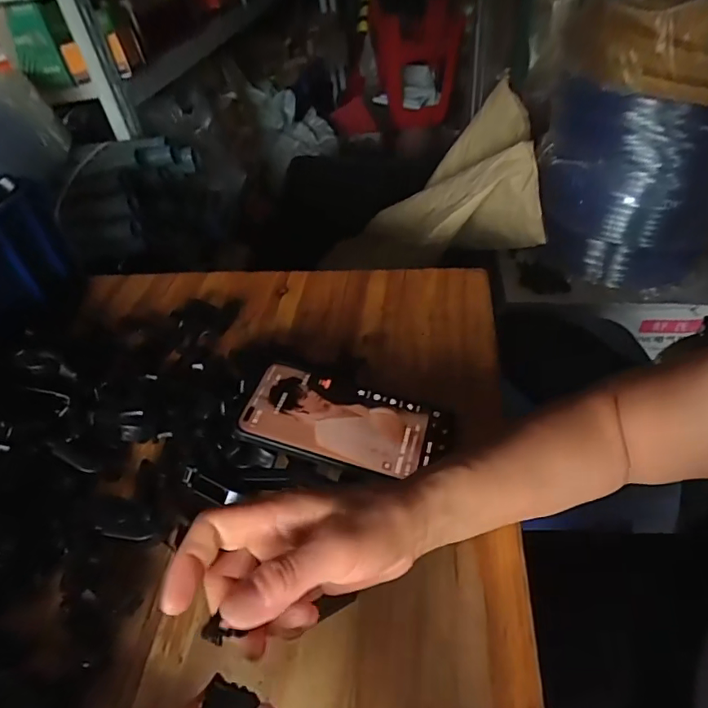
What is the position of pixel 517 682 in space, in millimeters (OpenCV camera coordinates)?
(91, 184, 280)

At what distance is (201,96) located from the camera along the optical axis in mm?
1049

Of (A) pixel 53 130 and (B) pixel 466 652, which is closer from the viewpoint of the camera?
(B) pixel 466 652

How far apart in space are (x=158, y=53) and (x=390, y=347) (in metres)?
0.95

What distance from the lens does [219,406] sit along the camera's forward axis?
1.314 ft

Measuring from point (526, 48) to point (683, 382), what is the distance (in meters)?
1.04

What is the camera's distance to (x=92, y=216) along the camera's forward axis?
0.82 metres

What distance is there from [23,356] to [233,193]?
88.6cm

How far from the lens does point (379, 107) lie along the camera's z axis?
221.0 centimetres

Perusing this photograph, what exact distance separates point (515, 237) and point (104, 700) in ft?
2.67

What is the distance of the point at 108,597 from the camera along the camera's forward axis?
33.3 cm

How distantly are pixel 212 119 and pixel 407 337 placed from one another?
2.909 ft

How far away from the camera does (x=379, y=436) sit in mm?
384

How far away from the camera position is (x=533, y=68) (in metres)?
0.99

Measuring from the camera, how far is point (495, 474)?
30.1cm

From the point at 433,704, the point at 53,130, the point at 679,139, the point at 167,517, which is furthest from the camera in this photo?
the point at 53,130

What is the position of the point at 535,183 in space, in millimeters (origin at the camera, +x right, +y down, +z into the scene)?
(286, -268, 788)

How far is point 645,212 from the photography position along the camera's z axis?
30.64 inches

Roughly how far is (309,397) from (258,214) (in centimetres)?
104.1

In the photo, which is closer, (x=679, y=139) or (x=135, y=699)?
(x=135, y=699)

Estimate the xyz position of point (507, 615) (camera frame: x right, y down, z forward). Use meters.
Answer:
(0.093, 0.159, 0.304)

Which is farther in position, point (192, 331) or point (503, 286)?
point (503, 286)

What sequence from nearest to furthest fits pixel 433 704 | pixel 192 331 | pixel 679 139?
1. pixel 433 704
2. pixel 192 331
3. pixel 679 139
